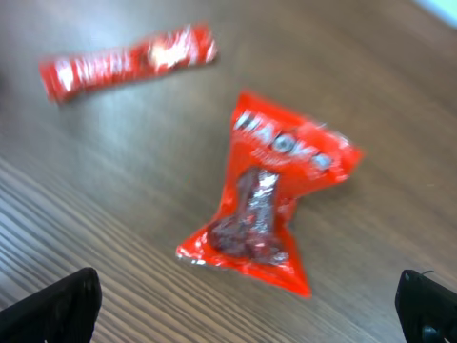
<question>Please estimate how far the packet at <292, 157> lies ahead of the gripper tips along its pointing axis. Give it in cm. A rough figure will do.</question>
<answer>Around 16 cm.</answer>
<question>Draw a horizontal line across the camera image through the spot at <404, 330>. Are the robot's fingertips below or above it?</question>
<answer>Above.</answer>
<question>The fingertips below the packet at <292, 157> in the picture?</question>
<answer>Yes.</answer>
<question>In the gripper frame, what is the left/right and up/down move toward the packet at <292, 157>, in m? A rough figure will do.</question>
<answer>Right: 0.03 m / down: 0.02 m.</answer>
